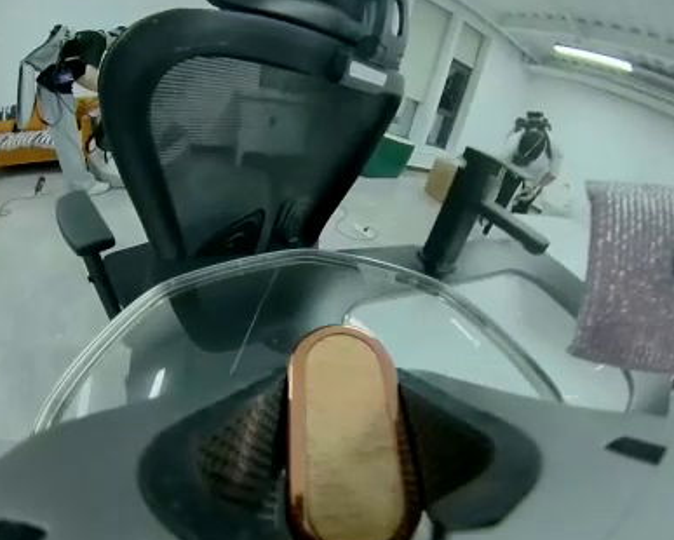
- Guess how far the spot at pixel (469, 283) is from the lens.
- 15.6in
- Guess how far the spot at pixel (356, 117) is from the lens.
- 15.1in
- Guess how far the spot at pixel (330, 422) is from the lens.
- 3.9in
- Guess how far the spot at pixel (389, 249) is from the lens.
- 15.9in
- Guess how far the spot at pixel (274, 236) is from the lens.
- 21.0in
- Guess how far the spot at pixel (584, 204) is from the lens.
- 123.7in
